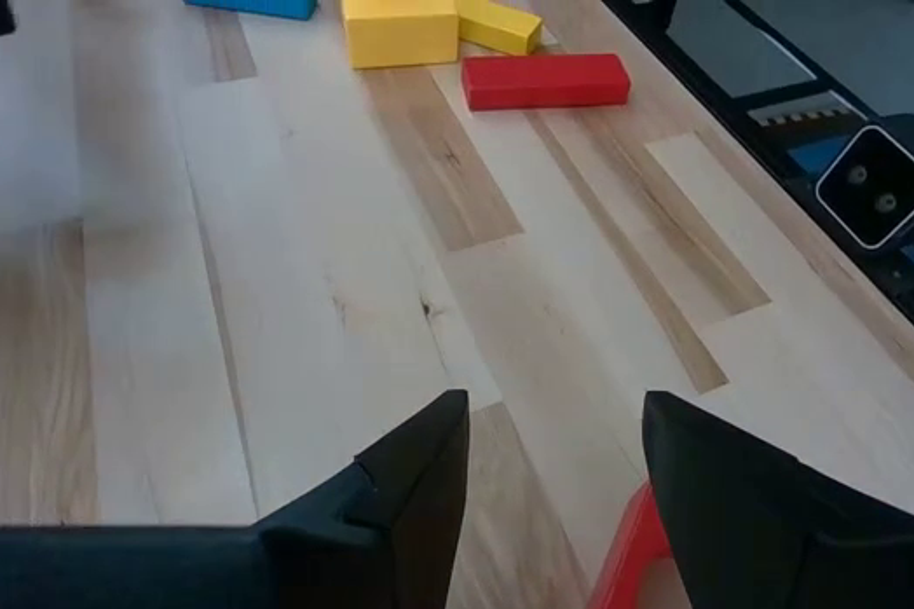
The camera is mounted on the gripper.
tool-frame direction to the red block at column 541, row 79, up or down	Up.
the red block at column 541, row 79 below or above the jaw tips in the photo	Above.
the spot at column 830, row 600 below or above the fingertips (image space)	Below.
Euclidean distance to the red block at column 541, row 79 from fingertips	244 millimeters.
